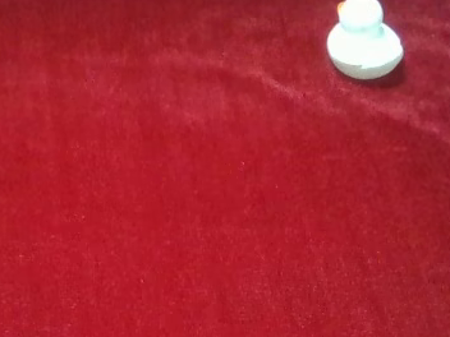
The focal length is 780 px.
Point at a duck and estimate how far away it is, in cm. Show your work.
Location: (364, 47)
Edges: (340, 3), (380, 77)
Span in the image = sqrt((380 - 340)^2 + (77 - 3)^2) = 84 px
Physical span ≈ 5.8 cm
Depth = focal length * physical span / span in the image = 780 * 5.8 / 84 = 53.9 cm
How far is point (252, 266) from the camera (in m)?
0.44
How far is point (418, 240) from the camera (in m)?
0.45
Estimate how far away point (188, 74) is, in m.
0.53
